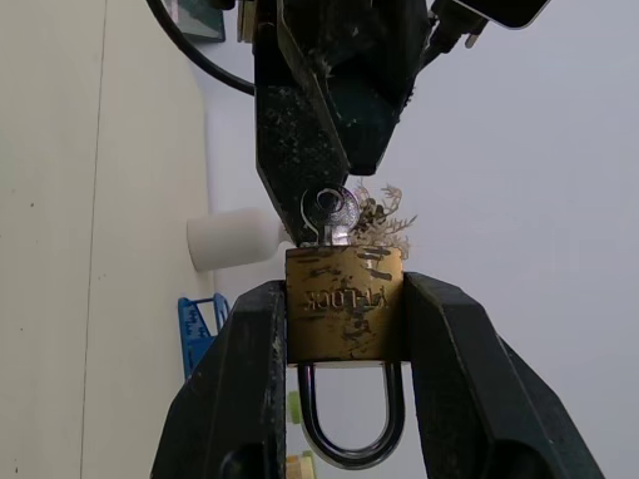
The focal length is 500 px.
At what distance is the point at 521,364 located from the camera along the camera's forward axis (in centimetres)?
7.1

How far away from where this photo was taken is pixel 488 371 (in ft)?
0.223

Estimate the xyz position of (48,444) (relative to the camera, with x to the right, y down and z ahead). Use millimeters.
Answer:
(-138, 105, 241)

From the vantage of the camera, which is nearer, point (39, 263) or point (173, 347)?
point (39, 263)

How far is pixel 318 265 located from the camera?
9.6 cm

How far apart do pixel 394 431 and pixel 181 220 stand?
51.2cm

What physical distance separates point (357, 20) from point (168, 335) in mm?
403

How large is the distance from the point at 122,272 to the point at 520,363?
343 mm

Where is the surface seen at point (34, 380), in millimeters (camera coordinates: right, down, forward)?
(-144, 71, 240)

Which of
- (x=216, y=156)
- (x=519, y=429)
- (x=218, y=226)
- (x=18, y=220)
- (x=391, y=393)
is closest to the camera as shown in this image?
(x=519, y=429)

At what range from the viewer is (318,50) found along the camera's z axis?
0.306 feet

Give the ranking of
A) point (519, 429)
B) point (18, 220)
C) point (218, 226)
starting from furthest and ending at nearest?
point (218, 226) → point (18, 220) → point (519, 429)

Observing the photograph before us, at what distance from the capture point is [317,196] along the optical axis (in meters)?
0.109

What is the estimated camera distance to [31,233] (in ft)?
0.855

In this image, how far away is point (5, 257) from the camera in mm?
235

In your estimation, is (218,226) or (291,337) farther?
(218,226)

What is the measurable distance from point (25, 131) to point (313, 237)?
0.243 metres

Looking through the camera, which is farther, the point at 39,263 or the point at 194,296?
the point at 194,296

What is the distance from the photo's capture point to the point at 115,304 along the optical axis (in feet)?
1.129

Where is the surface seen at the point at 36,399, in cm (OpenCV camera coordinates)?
(-14.2, 8.1, 23.8)

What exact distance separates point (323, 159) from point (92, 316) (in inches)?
9.99

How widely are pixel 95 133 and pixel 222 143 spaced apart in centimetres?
43.1

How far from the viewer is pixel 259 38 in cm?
11.6
